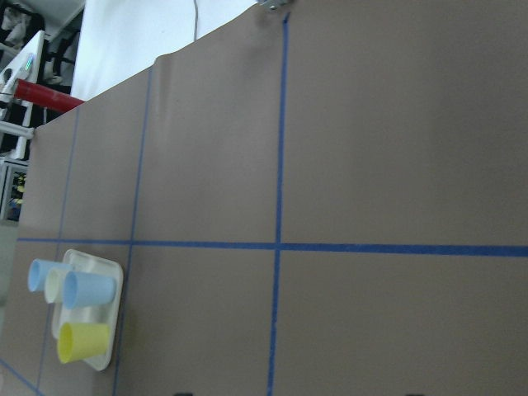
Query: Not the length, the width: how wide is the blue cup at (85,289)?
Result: 6.2 cm.
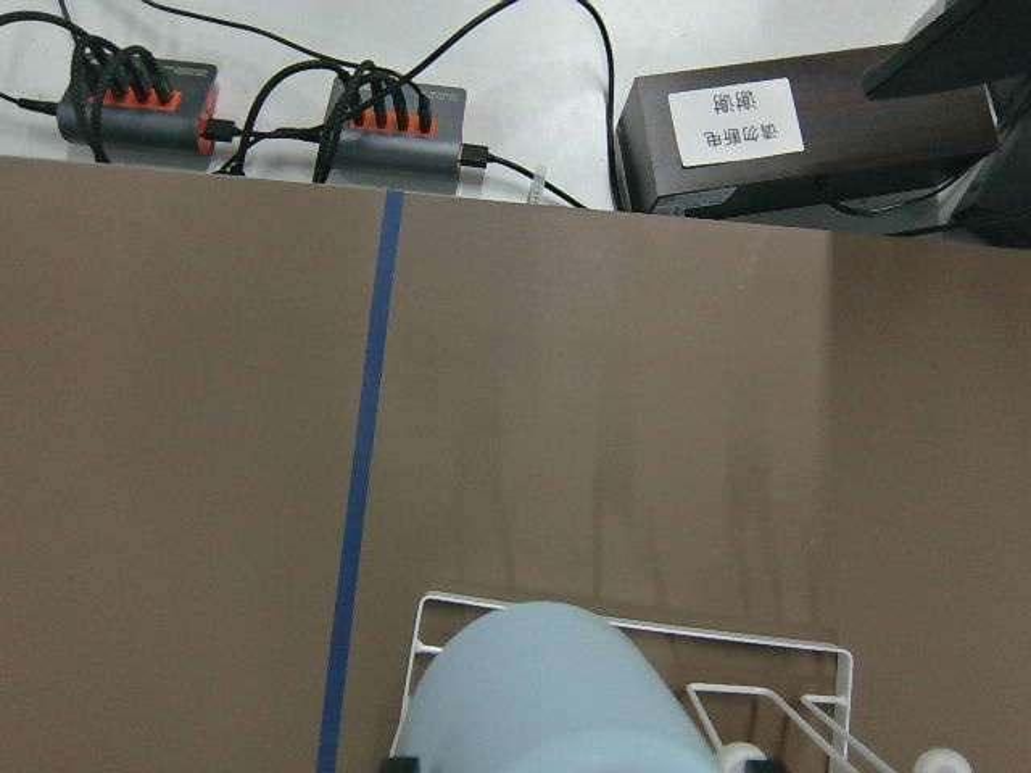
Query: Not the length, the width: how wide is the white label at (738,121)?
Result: 5.1 cm.
